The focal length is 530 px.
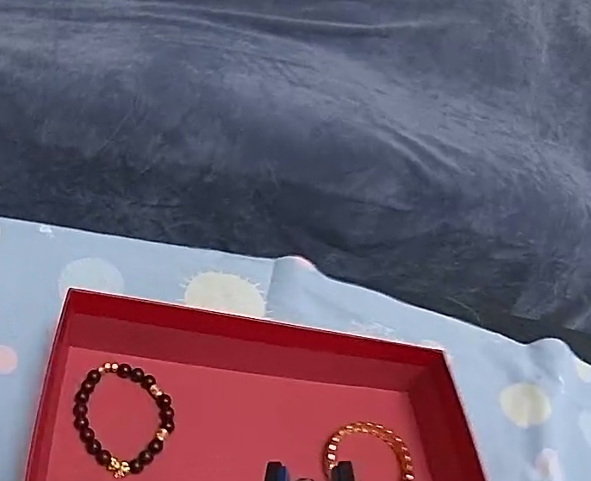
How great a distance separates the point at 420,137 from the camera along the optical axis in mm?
895

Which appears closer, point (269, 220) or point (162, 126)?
point (162, 126)

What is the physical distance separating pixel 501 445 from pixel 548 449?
40 millimetres

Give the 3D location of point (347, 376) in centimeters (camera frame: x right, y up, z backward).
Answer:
(3.5, -8.9, -34.1)

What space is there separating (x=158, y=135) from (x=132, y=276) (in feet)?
1.404

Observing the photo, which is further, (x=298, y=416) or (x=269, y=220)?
(x=269, y=220)

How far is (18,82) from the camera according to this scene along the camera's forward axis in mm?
672

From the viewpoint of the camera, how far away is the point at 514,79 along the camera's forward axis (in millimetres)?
1147

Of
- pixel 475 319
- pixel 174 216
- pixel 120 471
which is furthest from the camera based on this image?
pixel 174 216

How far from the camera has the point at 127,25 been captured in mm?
837

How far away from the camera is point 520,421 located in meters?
0.379

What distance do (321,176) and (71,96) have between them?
1.302 feet

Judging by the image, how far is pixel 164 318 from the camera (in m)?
0.291

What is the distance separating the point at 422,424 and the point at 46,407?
0.239m

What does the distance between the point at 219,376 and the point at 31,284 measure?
0.470ft

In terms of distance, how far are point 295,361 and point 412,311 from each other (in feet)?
0.501

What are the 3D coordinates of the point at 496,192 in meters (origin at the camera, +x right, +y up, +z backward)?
(0.361, 0.096, -0.915)

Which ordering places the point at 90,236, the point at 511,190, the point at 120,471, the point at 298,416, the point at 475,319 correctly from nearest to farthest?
the point at 120,471, the point at 298,416, the point at 90,236, the point at 475,319, the point at 511,190

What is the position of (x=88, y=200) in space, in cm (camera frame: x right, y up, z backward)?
(-31.5, 7.0, -77.0)

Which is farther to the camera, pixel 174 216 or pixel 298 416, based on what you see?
pixel 174 216

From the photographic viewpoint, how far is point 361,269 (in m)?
0.932

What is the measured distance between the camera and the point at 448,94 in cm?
107.9

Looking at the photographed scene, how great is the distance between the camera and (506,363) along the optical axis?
0.431 meters
